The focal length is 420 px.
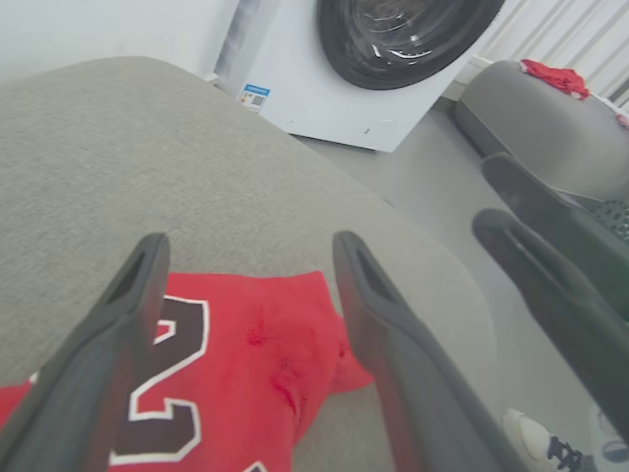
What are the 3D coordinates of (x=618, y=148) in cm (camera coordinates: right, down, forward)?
(124.5, -36.1, 180.6)

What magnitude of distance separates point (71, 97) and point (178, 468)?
0.336 m

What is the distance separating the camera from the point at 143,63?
45.8 cm

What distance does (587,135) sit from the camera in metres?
1.796

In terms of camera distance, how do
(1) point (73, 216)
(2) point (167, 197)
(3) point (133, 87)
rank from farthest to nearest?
(3) point (133, 87) → (2) point (167, 197) → (1) point (73, 216)

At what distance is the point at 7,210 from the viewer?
0.234m

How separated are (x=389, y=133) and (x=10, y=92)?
136.7 cm

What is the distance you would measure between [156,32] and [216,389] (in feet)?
2.474

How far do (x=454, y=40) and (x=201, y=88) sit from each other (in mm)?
981

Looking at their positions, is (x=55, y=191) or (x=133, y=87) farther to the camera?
(x=133, y=87)

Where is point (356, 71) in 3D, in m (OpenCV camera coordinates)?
(0.117, -0.473, 1.189)

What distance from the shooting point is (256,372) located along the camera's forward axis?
0.716 ft

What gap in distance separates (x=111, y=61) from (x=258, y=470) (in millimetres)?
448

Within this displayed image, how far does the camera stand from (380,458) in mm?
267

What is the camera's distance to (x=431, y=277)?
1.422 feet

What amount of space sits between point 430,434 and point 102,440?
51 mm

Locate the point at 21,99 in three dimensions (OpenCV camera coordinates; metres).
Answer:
(-0.247, -0.115, 0.317)

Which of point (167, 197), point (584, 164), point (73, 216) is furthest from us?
point (584, 164)

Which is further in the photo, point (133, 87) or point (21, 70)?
point (21, 70)

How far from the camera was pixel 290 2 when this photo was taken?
99.8 centimetres

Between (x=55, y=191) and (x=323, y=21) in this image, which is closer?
(x=55, y=191)

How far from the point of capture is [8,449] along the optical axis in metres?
0.053

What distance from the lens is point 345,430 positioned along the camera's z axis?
26.3 cm
